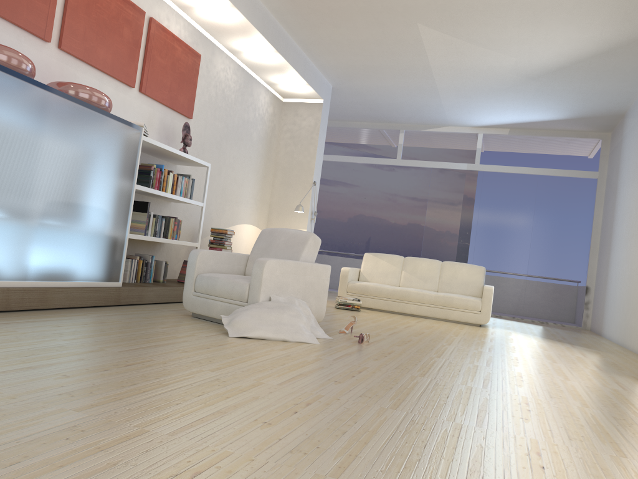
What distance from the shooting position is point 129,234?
16.9ft

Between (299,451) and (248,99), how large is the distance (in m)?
6.99

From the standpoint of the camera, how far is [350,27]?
7.00 m

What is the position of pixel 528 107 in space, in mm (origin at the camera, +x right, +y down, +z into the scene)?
(3487, -2192, 9189)

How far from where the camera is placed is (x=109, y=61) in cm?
525

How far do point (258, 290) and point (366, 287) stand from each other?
3.99m

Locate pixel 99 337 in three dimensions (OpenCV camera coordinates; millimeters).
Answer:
(-1264, 565, 3181)

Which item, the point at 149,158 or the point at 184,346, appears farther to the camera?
the point at 149,158

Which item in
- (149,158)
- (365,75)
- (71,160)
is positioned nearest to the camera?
(71,160)

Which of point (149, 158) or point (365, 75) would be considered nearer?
point (149, 158)

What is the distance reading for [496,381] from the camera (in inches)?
135

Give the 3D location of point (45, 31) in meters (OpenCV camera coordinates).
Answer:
(-2.23, -1.70, 4.51)

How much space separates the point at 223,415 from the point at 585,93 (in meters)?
8.07

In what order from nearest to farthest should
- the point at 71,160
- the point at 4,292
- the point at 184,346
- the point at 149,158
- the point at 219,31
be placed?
the point at 184,346
the point at 4,292
the point at 71,160
the point at 149,158
the point at 219,31

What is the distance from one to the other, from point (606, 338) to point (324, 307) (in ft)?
18.3

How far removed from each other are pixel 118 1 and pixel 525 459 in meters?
5.22

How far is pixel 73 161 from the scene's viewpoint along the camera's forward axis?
4098 millimetres

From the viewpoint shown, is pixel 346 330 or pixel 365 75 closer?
pixel 346 330

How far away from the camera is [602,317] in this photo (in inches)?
349

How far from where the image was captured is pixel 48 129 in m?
3.84

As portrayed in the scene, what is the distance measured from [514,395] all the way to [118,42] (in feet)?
15.4

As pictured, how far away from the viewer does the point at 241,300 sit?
4287mm

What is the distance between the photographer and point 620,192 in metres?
8.56
